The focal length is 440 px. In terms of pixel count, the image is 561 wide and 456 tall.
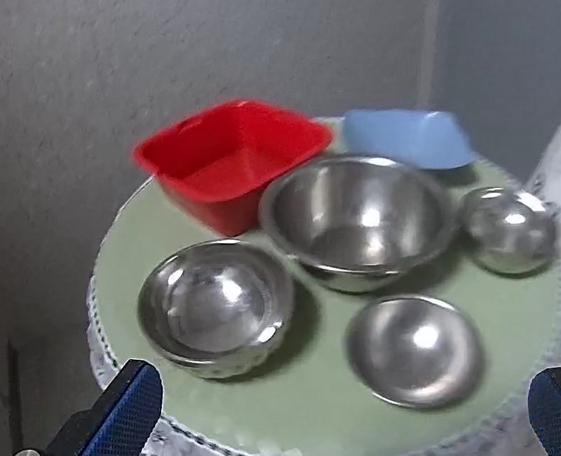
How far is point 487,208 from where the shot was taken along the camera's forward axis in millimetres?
629

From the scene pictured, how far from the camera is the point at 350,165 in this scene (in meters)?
0.668

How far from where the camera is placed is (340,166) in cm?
66.7

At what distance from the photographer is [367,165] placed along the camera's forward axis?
66.5cm

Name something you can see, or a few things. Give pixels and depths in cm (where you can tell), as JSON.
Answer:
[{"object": "small round table", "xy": [312, 406]}, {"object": "small steel bowl", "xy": [415, 350]}, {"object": "red square tub", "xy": [232, 162]}, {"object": "blue square dish", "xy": [404, 139]}, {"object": "large steel bowl", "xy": [358, 222], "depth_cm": 67.2}]

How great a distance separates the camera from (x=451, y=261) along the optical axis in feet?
1.997

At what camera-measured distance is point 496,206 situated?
632 millimetres

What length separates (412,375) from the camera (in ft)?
1.539

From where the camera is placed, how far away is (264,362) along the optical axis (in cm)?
50.2
